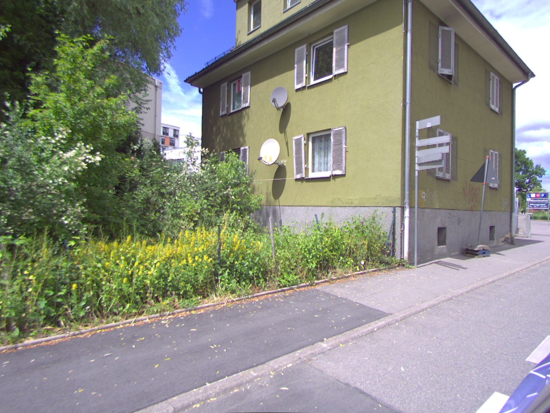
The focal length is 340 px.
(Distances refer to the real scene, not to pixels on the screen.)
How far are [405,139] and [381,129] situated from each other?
685 millimetres

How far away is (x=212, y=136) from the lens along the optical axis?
14.7 meters

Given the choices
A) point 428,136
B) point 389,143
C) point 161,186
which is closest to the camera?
point 161,186

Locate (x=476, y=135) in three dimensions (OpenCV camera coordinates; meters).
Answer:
(6.61, -2.26, 11.34)

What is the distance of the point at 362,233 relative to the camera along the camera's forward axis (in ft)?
25.6

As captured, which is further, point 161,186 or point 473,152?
point 473,152

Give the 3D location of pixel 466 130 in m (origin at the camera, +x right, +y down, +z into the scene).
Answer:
(6.00, -2.30, 10.83)

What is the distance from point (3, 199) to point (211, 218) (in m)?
3.57

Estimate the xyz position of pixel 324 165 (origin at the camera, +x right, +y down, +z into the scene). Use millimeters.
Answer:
(1495, -1188, 10405)

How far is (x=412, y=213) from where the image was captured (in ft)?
28.2

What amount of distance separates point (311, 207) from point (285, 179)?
147 centimetres

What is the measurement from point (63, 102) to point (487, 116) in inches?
503

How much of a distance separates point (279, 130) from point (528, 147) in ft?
279

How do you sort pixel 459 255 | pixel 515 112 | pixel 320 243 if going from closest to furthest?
pixel 320 243 → pixel 459 255 → pixel 515 112

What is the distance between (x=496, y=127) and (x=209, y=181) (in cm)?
1103

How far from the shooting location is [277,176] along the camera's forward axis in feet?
38.0

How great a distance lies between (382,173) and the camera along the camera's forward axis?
862cm

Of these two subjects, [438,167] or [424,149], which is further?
[438,167]

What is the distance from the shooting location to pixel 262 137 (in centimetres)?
1214

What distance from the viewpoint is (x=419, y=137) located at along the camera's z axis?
826 cm

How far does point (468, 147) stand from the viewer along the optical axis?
11.0m

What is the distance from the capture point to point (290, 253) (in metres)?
6.58

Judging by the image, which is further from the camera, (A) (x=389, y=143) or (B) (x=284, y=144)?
(B) (x=284, y=144)
